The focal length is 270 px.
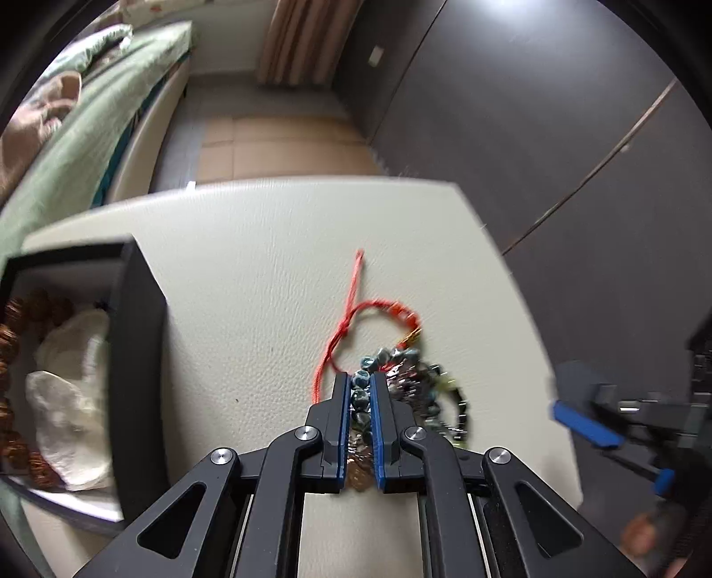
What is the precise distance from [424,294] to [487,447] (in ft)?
0.384

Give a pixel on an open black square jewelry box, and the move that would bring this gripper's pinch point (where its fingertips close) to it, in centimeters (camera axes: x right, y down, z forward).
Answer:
(138, 356), offset (-9.3, -1.5, -4.3)

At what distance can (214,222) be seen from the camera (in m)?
0.161

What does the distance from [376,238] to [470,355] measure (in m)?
0.108

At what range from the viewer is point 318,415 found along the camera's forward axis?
90 mm

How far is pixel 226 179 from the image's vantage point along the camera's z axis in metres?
0.733

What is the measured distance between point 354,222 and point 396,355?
0.338 feet

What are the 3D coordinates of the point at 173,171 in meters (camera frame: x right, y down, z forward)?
(-0.622, -0.462, 0.680)

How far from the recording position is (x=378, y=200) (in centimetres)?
21.5

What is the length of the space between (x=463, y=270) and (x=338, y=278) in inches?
4.20

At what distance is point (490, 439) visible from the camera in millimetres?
157

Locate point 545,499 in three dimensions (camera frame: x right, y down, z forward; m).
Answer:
(0.045, 0.046, 0.042)

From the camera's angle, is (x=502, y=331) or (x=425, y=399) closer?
(x=425, y=399)

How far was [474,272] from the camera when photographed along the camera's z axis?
21.4 cm

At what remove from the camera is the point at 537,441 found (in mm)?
165

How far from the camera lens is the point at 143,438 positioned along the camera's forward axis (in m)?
0.078

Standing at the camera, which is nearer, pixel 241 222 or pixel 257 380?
pixel 257 380

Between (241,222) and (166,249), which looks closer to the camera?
(166,249)
